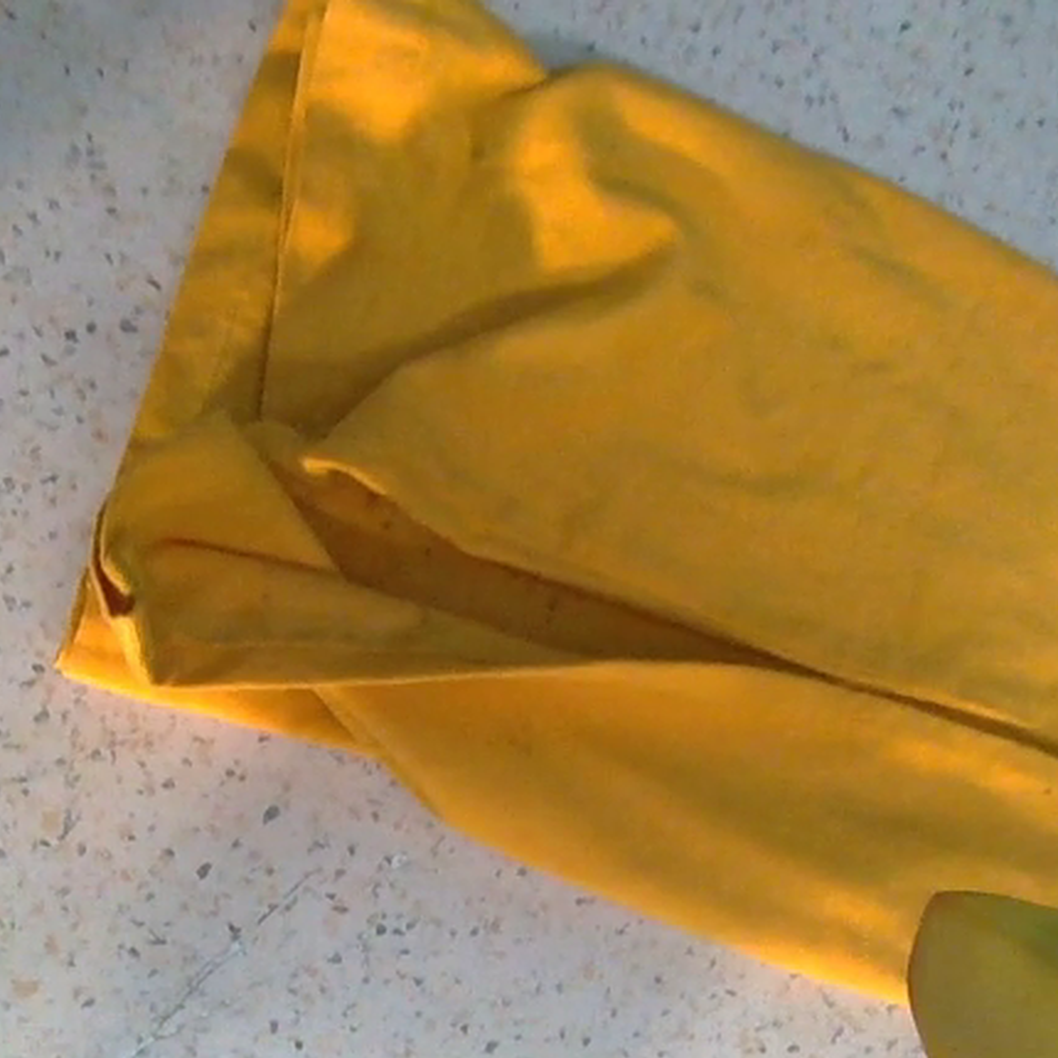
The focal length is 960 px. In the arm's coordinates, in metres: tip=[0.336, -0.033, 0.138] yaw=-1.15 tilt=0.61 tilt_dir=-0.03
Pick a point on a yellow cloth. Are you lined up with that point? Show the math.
Yellow cloth: at (608, 468)
Where the gripper would land, going straight down: (274, 778)
Gap right in the picture ≈ 0.081 m
Gap up in the picture ≈ 0.075 m
Picture right, in the arm's axes = (cos(yaw), sin(yaw)) = (cos(-1.15), sin(-1.15)) = (0.408, -0.913)
Picture up, in the arm's axes = (-sin(yaw), cos(yaw)) = (0.913, 0.408)
Move = gap right × picture right + gap up × picture up = 0.081 × (0.408, -0.913) + 0.075 × (0.913, 0.408) = (0.102, -0.043) m
Goal = tip + move = (0.336, -0.033) + (0.102, -0.043) = (0.438, -0.076) m
Length of the move = √(0.102² + (-0.043)²) = 0.111 m
Lined up (within 0.02 m)? 0.111 ≥ 0.02, so no
